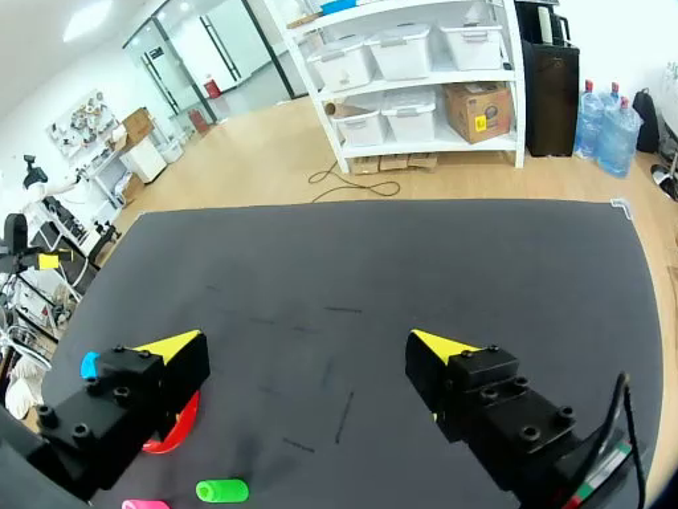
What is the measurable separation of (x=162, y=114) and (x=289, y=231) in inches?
213.67

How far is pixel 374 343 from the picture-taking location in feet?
0.949

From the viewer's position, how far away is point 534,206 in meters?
0.324

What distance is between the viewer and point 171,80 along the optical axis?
143.59 inches

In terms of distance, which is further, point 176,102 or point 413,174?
point 176,102

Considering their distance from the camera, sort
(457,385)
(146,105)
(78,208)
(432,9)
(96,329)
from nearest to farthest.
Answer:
(457,385)
(96,329)
(432,9)
(78,208)
(146,105)

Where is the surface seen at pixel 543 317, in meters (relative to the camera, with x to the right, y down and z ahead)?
(0.220, 0.070, 0.236)

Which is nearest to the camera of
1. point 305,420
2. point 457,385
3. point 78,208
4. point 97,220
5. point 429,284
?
point 457,385

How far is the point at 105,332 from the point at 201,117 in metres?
4.869

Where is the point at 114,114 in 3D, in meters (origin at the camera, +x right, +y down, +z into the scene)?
(-3.818, -2.367, 3.188)

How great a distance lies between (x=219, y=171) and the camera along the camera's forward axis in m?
2.610

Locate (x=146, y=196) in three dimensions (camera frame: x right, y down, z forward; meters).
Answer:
(-2.709, -0.788, 3.218)

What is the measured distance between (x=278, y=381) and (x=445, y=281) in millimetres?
221

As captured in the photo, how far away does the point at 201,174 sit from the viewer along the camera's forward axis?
2784mm

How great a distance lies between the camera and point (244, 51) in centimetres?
324.7

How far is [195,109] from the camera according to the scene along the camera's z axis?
13.334 ft

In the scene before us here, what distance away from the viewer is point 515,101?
1063 millimetres

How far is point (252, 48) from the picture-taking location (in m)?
3.187

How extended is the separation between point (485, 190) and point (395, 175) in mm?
535

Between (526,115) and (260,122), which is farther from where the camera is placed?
(260,122)

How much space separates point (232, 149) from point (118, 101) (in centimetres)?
296.5

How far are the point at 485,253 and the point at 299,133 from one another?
251.1 centimetres

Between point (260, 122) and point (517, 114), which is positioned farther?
point (260, 122)
